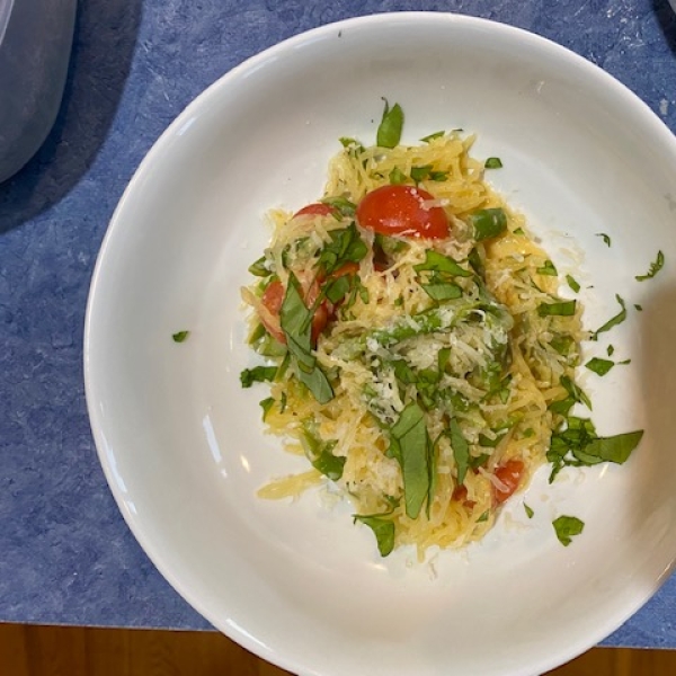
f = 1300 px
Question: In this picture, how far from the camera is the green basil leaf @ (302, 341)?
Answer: Seen from the camera, the green basil leaf @ (302, 341) lies at a depth of 0.412 meters.

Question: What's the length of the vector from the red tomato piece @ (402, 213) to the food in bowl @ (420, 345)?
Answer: The straight-line distance between the red tomato piece @ (402, 213) and the food in bowl @ (420, 345) is 0.043 meters.

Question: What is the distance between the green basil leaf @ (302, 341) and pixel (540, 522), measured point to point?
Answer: The straight-line distance between the green basil leaf @ (302, 341) and pixel (540, 522) is 0.102 meters.

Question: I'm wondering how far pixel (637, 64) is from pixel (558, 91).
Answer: distance from pixel (558, 91) to pixel (637, 64) is roughly 0.043 meters

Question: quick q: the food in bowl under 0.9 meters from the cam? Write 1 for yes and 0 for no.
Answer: 1

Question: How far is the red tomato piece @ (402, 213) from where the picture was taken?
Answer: The estimated depth of the red tomato piece @ (402, 213) from the camera is 0.418 meters.

